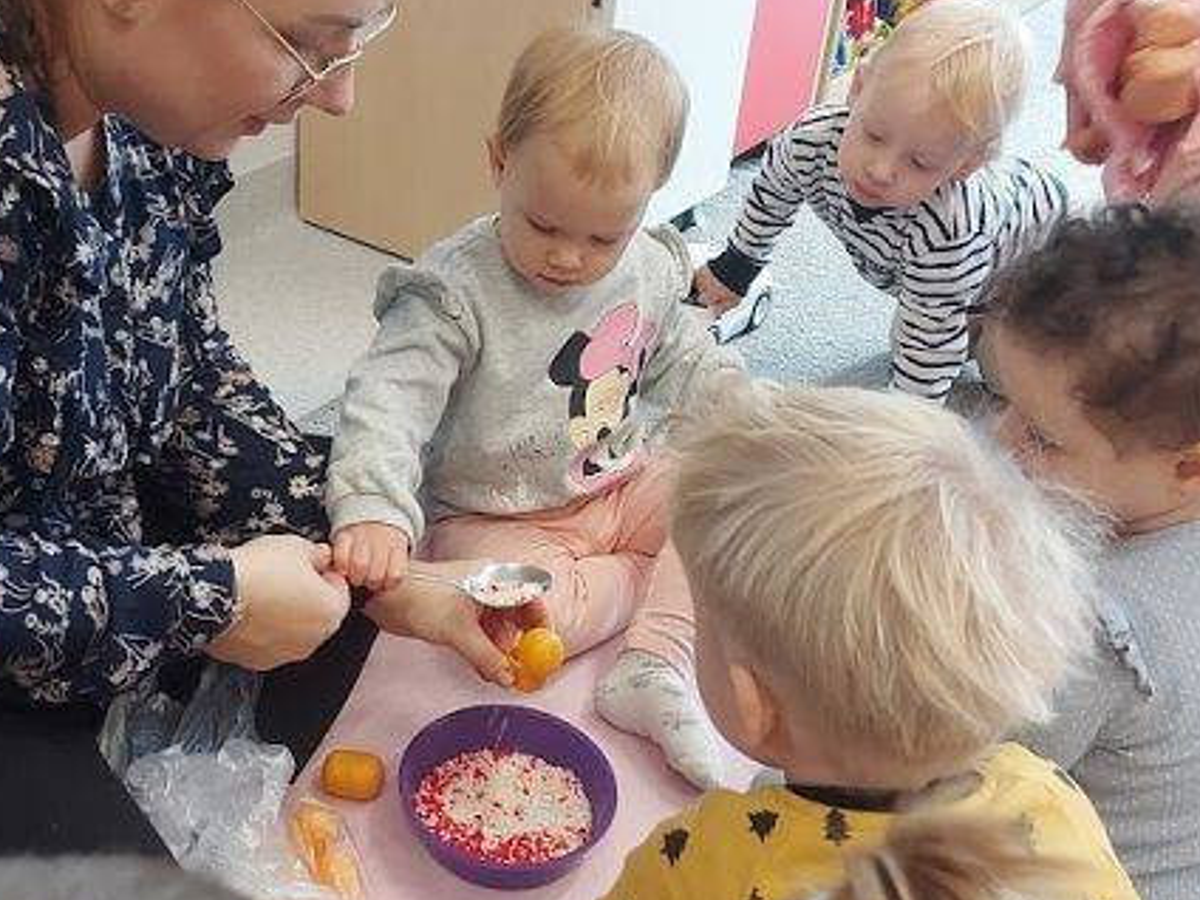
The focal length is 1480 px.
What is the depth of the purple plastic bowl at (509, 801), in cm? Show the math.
Edge pixels: (398, 792), (618, 792)
Real span parallel to the image plane ≈ 17.7 cm
Span in the image = 618 - 398 = 220 px
Depth = focal length · real span / span in the image = 1480 · 17.7 / 220 = 119.1 cm
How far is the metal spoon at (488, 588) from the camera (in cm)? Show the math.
Edge pixels: (407, 577), (551, 577)
Real span parallel to the image plane ≈ 11.9 cm
Span in the image = 551 - 407 = 144 px
Depth = focal length · real span / span in the image = 1480 · 11.9 / 144 = 122.3 cm
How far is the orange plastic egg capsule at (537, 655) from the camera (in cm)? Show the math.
Edge pixels: (534, 627), (534, 691)
Real span parallel to the image plane ≈ 5.2 cm
Span in the image = 691 - 627 = 64 px
Depth = focal length · real span / span in the image = 1480 · 5.2 / 64 = 120.2 cm
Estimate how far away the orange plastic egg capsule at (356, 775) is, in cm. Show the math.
Edge pixels: (318, 775), (387, 775)
Real span parallel to the image plane ≈ 5.4 cm
Span in the image = 387 - 318 = 69 px
Depth = focal length · real span / span in the image = 1480 · 5.4 / 69 = 115.8 cm
